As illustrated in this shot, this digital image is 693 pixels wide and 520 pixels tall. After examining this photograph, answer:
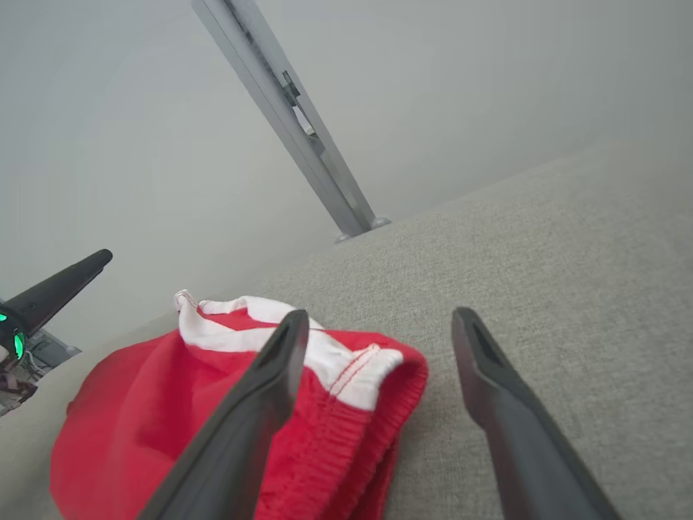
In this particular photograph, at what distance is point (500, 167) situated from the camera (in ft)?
1.796

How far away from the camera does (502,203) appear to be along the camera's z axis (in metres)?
0.262

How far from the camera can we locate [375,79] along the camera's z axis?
20.33 inches

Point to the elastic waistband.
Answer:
[354, 433]

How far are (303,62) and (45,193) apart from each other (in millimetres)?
600

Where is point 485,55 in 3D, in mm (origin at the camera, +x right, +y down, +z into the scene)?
(180, -265, 466)

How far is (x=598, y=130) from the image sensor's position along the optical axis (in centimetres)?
48.3

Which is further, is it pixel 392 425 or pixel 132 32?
pixel 132 32

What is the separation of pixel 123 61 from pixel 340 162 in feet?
1.137

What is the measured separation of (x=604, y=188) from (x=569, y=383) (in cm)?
14.7

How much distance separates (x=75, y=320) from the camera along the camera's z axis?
3.343ft

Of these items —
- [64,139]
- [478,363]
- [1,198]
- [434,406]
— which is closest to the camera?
[478,363]

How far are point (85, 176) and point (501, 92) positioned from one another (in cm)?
73.4

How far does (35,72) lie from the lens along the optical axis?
1.972ft

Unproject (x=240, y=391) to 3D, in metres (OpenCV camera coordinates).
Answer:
(-0.023, 0.028, 0.077)

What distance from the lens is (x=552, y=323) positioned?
14.8 cm

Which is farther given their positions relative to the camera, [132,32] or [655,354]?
[132,32]

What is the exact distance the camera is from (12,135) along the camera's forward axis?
0.681m
